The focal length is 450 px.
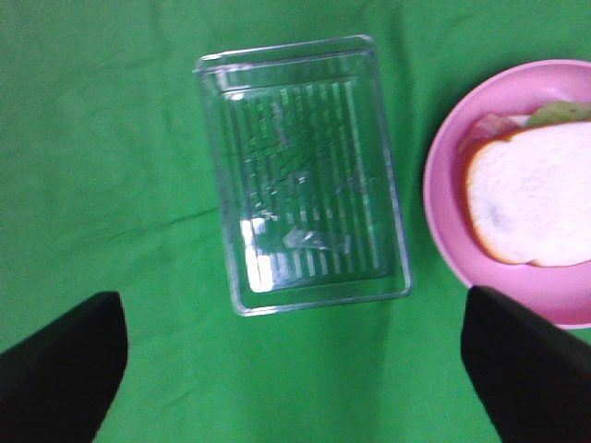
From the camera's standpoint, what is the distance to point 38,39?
38.6cm

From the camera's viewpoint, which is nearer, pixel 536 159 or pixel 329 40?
pixel 536 159

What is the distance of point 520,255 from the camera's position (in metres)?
0.35

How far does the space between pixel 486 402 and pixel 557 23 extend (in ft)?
1.24

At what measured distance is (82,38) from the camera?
0.39 meters

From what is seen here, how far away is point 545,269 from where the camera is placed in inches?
15.00

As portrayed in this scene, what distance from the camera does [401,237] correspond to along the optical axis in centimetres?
38.2

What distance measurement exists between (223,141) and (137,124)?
0.07 metres

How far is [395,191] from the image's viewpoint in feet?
1.25

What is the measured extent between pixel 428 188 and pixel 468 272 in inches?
3.05

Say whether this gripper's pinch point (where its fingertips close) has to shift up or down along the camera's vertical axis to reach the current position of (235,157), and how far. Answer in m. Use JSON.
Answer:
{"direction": "up", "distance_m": 0.069}

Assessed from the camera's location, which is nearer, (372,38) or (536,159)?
(536,159)

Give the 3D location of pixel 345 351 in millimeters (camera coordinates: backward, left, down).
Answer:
(-387, -44, 127)

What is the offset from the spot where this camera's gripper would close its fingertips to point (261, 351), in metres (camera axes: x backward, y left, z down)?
(-0.268, 0.027, 0.096)

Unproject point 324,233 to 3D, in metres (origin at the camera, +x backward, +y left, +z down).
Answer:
(-0.384, -0.026, 0.027)

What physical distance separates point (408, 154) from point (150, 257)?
0.770 feet

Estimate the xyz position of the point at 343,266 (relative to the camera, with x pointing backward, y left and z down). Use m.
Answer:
(-0.384, -0.042, 0.055)

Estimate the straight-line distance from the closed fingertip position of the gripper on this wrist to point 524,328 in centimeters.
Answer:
5.4

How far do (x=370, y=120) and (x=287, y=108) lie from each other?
0.231 ft

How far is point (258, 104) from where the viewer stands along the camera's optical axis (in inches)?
15.14

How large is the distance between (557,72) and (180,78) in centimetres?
30.3

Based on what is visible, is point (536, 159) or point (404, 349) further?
point (404, 349)

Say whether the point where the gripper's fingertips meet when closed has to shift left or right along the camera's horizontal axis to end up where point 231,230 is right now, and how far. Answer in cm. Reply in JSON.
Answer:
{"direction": "left", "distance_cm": 5.3}

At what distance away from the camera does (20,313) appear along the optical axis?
0.39 meters

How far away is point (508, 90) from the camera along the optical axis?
368 millimetres
